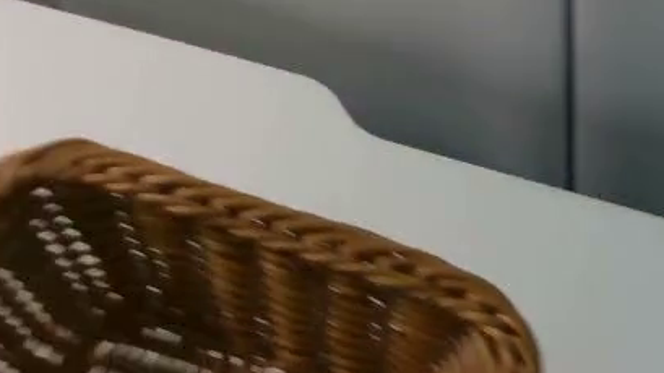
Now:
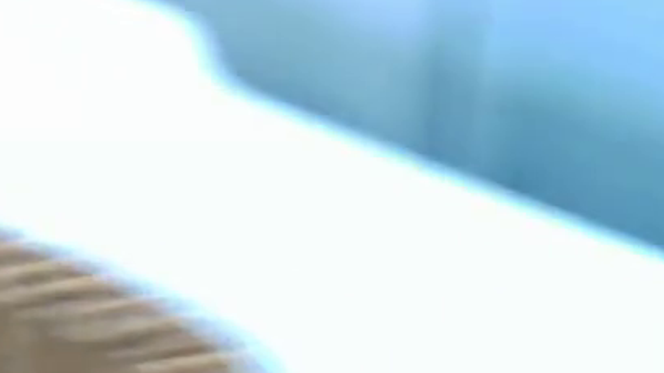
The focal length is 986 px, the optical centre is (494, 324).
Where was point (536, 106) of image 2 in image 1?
[634, 133]
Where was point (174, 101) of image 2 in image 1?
[314, 152]
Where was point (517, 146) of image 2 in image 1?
[616, 171]
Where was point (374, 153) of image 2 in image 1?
[493, 184]
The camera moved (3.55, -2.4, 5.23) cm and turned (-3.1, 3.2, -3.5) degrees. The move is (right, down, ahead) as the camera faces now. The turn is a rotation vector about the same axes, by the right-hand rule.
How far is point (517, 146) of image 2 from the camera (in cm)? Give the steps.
Same point in image 1: (616, 171)
Lens distortion: small
Corrected for the turn = (616, 171) rotated by (3.1, -3.2, 3.5) degrees = (572, 123)
Disparity in x = 572 - 517 = 55 px
Pixels from centre = 572 - 494 = 78 px
Depth = (focal length * move right - pixels from centre * move ahead) / disparity = (986 * 3.55 - 78 * 5.23) / 55 = (3500.3 - 407.94) / 55 = 3092.36 / 55 = 56.2 cm
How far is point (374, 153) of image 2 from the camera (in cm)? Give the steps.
Same point in image 1: (493, 184)
Lens distortion: small
Corrected for the turn = (493, 184) rotated by (3.1, -3.2, 3.5) degrees = (448, 127)
Disparity in x = 448 - 374 = 74 px
Pixels from centre = 448 - 494 = -46 px
Depth = (focal length * move right - pixels from centre * move ahead) / disparity = (986 * 3.55 - (-46) * 5.23) / 74 = (3500.3 - (-240.58)) / 74 = 3740.88 / 74 = 50.6 cm
